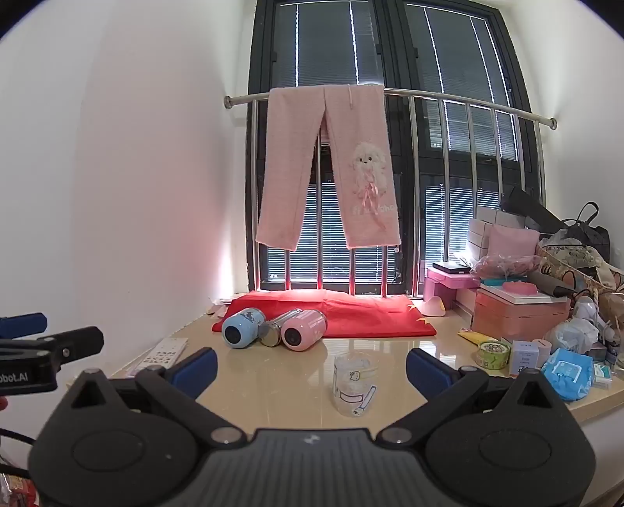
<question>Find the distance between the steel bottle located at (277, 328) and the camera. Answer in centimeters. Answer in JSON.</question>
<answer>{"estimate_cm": 69.7}</answer>
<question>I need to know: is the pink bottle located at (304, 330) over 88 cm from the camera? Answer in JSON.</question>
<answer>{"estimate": false}</answer>
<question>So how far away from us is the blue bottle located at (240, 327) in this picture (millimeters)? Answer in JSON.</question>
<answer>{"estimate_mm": 674}</answer>
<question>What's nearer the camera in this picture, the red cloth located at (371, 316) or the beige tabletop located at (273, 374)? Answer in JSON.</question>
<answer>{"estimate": "beige tabletop"}</answer>
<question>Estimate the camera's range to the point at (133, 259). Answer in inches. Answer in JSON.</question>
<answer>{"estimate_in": 23.8}</answer>
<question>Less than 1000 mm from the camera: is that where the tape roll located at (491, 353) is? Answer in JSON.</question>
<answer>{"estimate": true}</answer>
